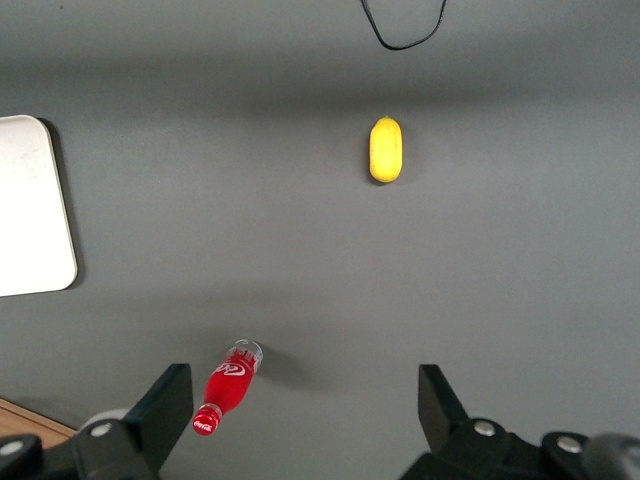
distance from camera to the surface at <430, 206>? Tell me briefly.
About 567 millimeters.

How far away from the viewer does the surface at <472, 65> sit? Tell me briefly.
539 millimeters from the camera.

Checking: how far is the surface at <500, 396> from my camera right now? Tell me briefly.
614 millimeters, roughly.

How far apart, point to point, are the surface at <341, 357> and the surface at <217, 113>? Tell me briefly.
It's about 401 millimeters.

